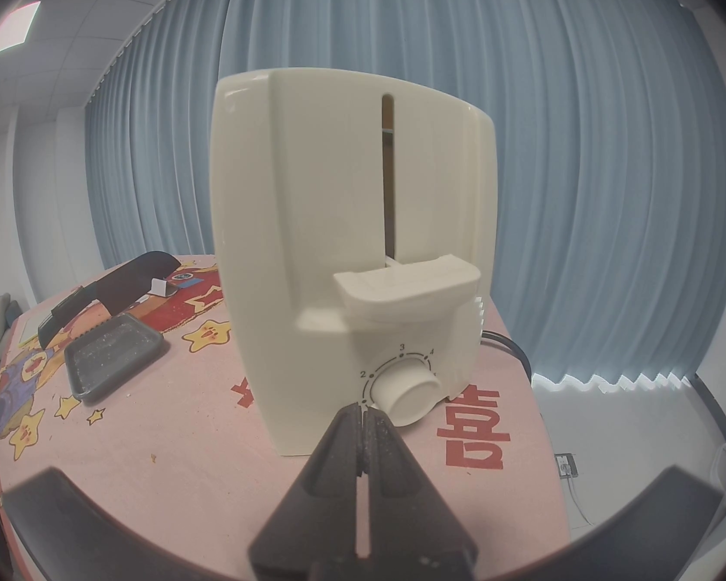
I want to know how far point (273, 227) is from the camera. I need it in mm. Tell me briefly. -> In this image, the depth of point (273, 227) is roughly 61 millimetres.
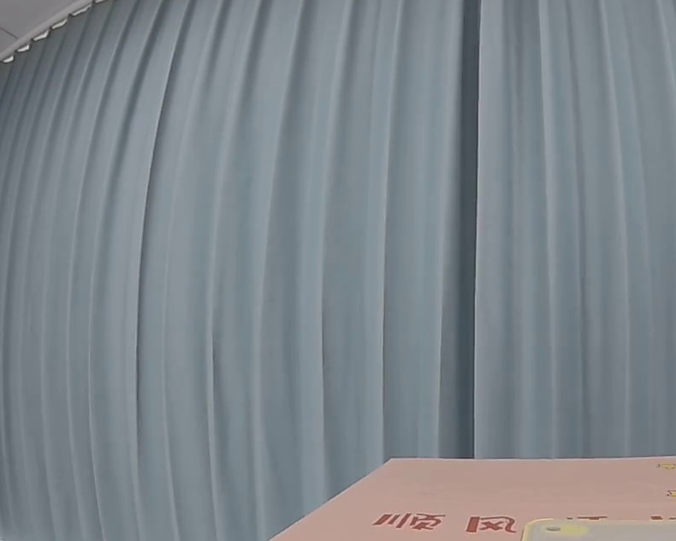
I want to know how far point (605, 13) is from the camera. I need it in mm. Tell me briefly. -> In this image, the depth of point (605, 13) is roughly 1226 millimetres.
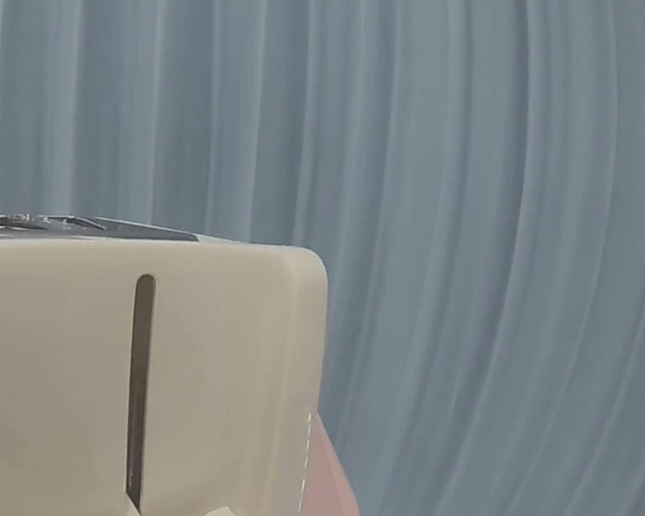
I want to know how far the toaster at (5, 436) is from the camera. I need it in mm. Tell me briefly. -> In this image, the depth of the toaster at (5, 436) is roughly 60 millimetres.
